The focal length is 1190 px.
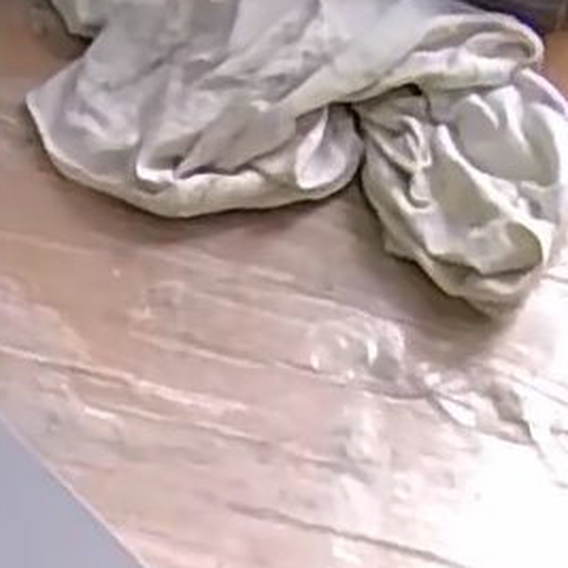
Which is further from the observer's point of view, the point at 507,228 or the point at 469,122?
the point at 469,122

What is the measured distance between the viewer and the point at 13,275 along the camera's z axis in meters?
0.399

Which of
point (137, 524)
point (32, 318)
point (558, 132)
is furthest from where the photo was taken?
point (558, 132)

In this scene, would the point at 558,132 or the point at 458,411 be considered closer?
the point at 458,411

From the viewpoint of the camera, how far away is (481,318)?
0.415m

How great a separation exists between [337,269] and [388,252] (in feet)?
0.071

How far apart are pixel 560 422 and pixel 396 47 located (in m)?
0.145

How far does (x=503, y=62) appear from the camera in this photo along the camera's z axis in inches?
18.13

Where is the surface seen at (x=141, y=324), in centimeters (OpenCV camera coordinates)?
(-4.7, 1.3, 39.4)

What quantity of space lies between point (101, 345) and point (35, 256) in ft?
0.144

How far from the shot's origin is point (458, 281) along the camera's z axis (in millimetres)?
406

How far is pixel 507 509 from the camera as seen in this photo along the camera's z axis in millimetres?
371

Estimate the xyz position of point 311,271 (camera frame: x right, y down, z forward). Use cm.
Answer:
(0.9, -0.5, 41.8)

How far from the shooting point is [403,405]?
390 mm

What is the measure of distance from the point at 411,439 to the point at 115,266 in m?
0.114

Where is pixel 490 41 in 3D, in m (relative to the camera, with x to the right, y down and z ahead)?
(0.080, -0.094, 0.456)

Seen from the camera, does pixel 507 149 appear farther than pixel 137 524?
Yes

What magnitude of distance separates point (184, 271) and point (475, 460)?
11.4cm

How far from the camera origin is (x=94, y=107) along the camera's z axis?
440 millimetres

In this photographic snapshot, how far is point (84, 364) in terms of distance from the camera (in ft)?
1.246

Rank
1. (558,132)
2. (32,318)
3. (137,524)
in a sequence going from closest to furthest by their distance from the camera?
(137,524) < (32,318) < (558,132)

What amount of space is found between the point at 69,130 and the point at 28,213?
1.55 inches

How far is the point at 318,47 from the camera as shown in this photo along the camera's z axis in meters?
0.429
